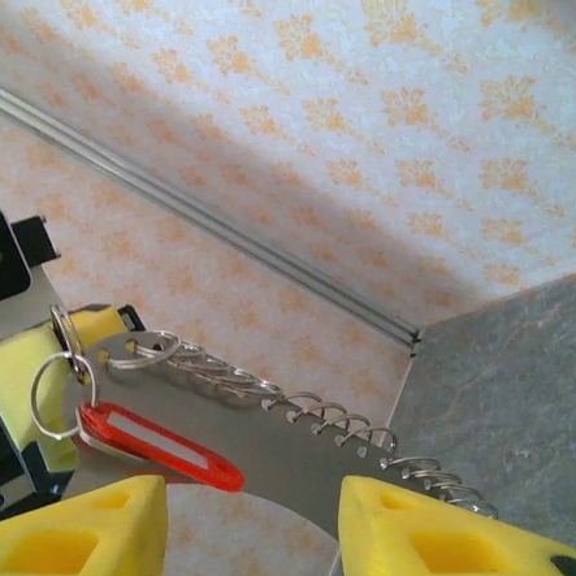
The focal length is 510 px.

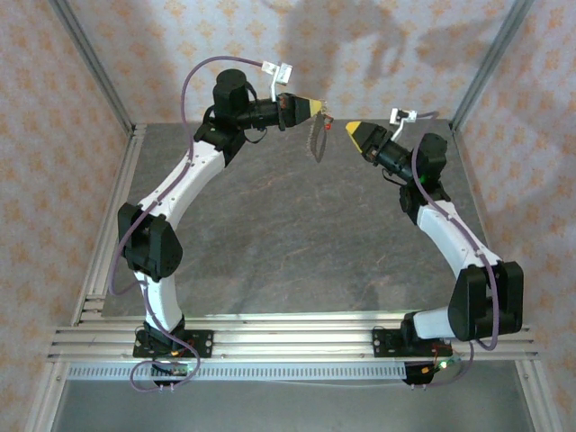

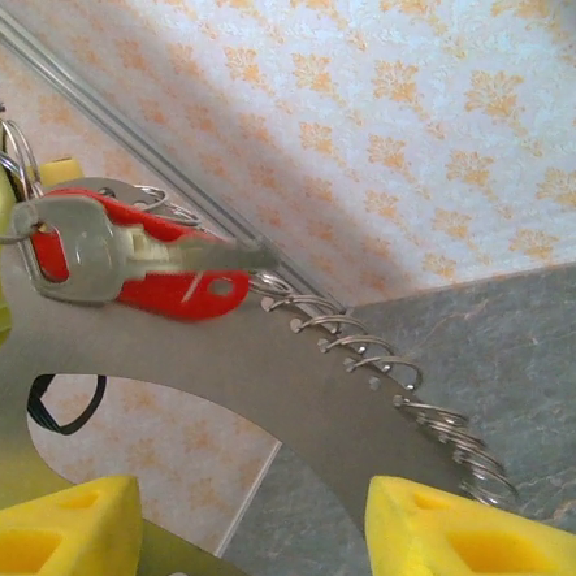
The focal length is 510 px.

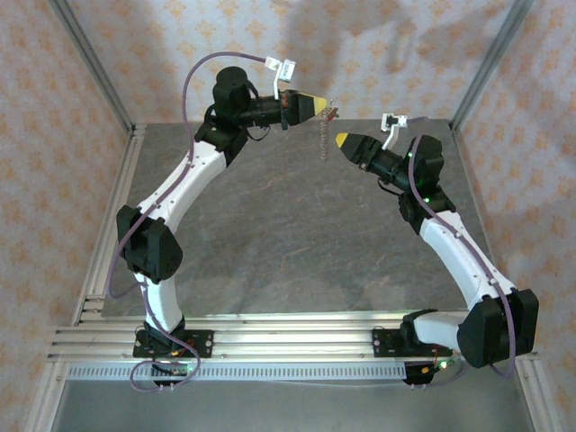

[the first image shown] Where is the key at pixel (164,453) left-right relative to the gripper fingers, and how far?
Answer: left 2.6 centimeters
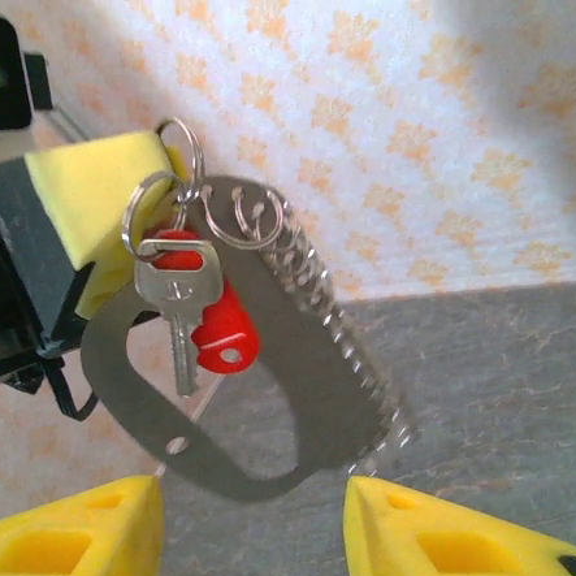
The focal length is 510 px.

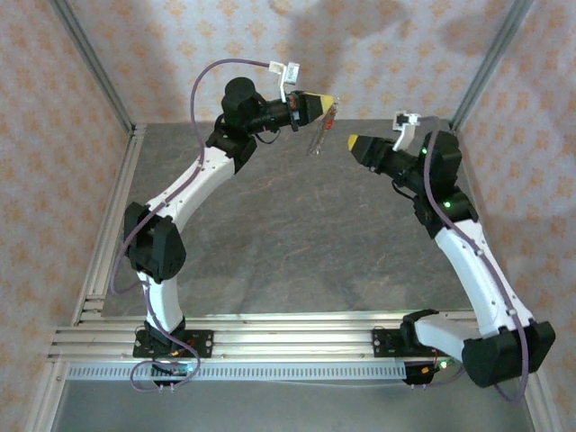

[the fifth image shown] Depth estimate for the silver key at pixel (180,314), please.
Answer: 13.7 centimeters
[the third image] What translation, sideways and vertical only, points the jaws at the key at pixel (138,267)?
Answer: left 2.6 centimeters, then up 3.1 centimeters
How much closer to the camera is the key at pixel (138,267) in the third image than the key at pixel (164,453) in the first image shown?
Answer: 3.0 centimeters
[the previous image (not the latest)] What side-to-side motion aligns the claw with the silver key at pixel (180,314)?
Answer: left 2.0 centimeters
